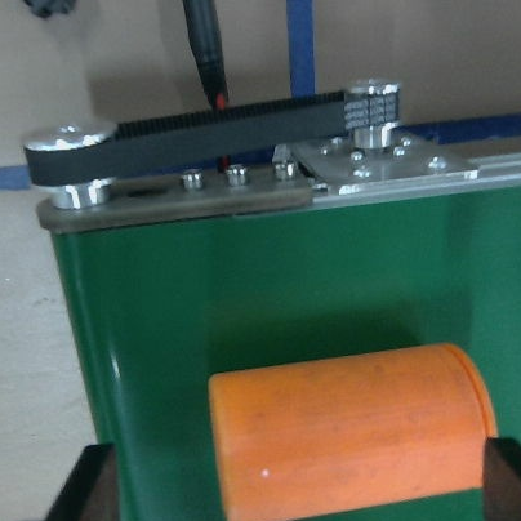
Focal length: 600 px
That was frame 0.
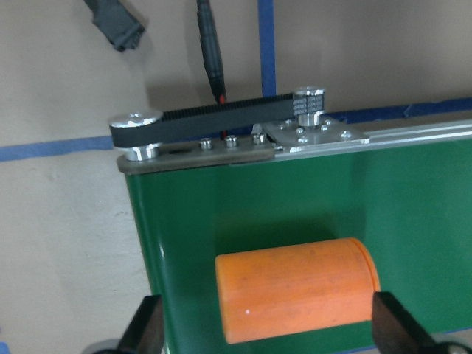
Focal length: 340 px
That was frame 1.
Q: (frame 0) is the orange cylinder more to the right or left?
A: right
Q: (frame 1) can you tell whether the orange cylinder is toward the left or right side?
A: right
